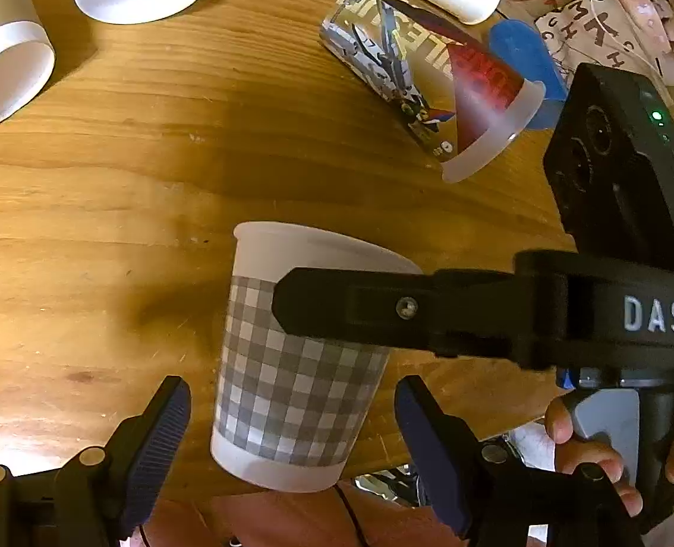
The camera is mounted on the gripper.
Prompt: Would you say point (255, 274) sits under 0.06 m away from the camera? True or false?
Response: False

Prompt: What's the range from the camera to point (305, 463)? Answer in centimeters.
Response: In camera coordinates, point (305, 463) has a depth of 10.6 cm.

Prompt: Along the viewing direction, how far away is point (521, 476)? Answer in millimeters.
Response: Point (521, 476) is at a depth of 66 mm.

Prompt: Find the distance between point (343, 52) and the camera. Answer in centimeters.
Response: In camera coordinates, point (343, 52) has a depth of 17.7 cm.

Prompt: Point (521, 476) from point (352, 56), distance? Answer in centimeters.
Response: Point (352, 56) lies at a distance from point (521, 476) of about 19.8 cm.

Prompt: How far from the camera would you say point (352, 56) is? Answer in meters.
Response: Relative to the camera, point (352, 56) sits at a depth of 0.175 m.

